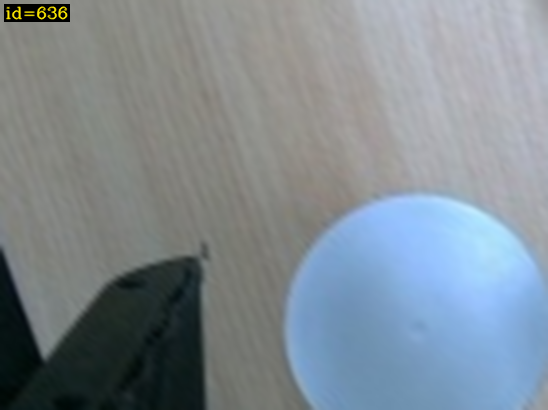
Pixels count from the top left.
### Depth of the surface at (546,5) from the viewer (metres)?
0.176

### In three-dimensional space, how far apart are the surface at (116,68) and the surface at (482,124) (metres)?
0.078

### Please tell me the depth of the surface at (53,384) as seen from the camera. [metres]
0.075

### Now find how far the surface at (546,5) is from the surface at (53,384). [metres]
0.138

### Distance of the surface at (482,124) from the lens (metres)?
0.177

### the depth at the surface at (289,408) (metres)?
0.181

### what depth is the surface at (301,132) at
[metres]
0.182

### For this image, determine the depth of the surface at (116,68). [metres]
0.187

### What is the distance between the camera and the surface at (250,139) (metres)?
0.183

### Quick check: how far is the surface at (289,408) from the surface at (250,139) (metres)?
0.057

